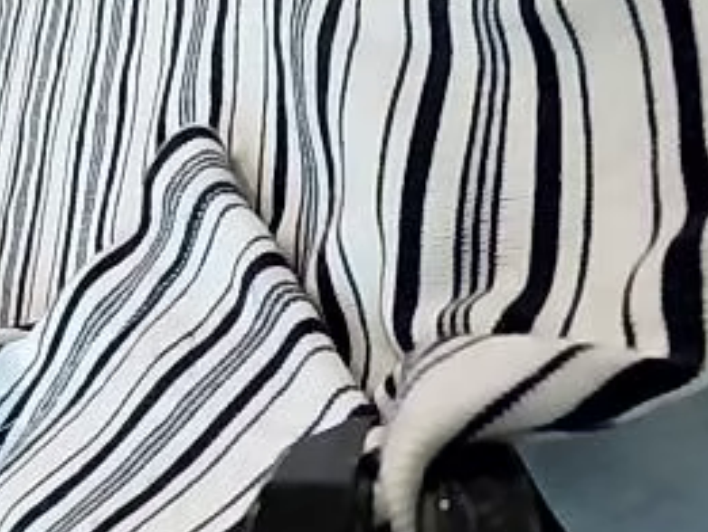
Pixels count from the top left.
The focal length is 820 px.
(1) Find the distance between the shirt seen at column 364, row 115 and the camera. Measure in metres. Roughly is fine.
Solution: 0.14 metres.
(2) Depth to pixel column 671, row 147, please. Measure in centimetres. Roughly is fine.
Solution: About 9 centimetres from the camera.
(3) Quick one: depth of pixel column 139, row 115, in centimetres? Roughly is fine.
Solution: Somewhere near 20 centimetres.
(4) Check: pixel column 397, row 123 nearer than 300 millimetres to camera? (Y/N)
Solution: Y
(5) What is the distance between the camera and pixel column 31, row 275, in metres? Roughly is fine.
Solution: 0.22 metres from the camera.
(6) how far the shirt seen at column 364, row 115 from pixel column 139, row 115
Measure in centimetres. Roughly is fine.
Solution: Close to 8 centimetres.
